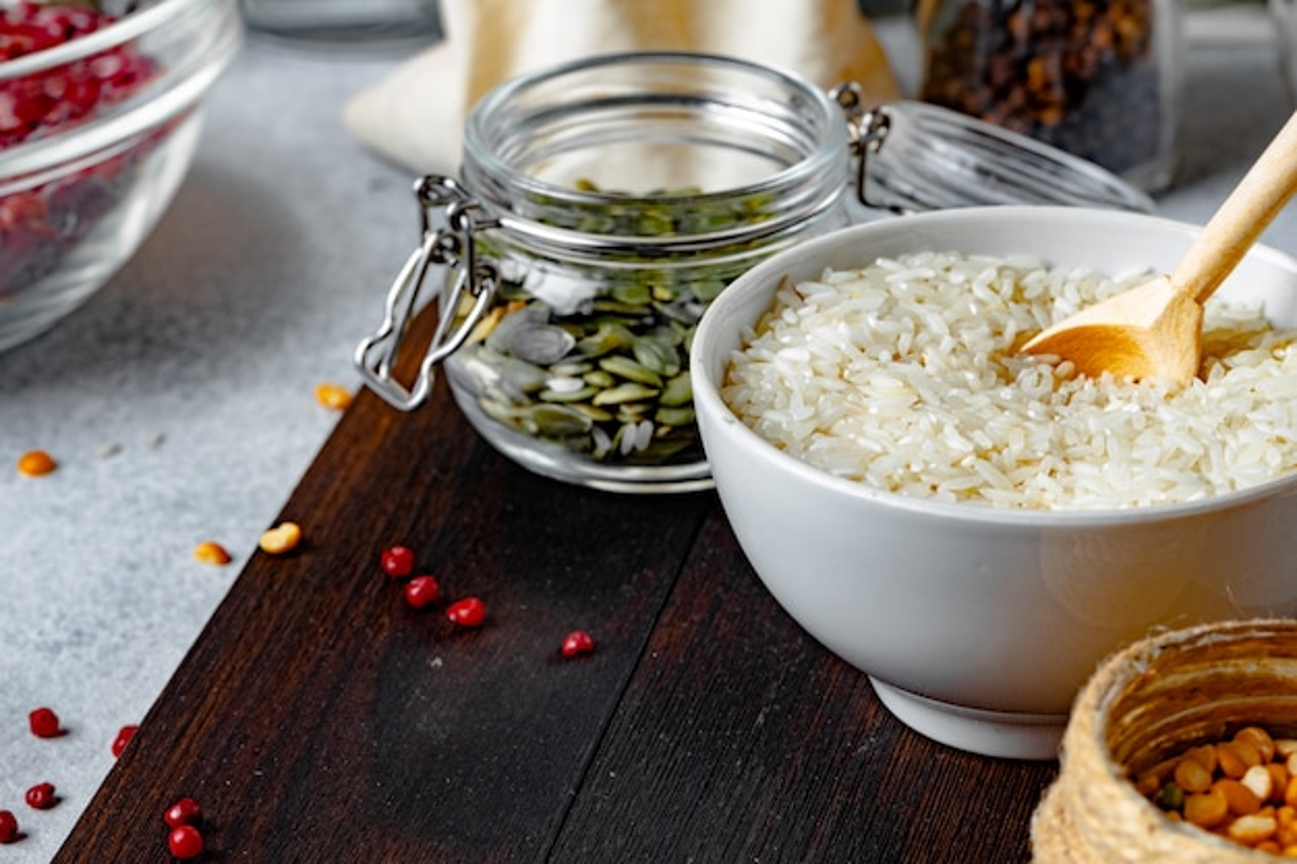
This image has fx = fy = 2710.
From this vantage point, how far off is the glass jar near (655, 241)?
59.1 cm.

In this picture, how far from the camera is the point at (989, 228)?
58.2 cm.

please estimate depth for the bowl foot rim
54.0 cm.

